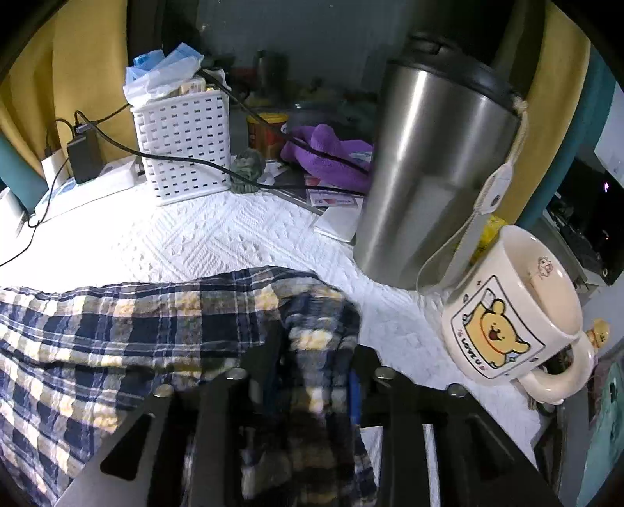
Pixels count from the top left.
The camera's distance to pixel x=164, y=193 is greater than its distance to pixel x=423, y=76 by 13.3 cm.
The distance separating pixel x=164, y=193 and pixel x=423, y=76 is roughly 24.4 cm.
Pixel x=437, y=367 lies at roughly 13.7 cm from the camera.
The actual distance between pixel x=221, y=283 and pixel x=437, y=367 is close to 15.1 cm.
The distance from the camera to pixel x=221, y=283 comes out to 13.5 cm.
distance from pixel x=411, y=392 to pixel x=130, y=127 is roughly 38.4 cm
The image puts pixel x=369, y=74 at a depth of 28.8 cm.
